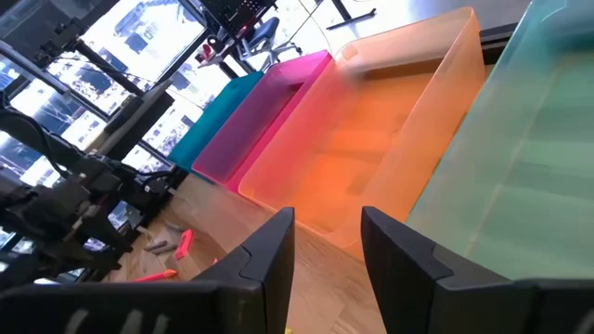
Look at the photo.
Depth of the orange bin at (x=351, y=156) from the viewer? Answer in inches. A rough figure will do.
Answer: It's about 14 inches away.
In which lateral direction, left or right, does the orange bin sit relative to the gripper?
Answer: Looks like right.
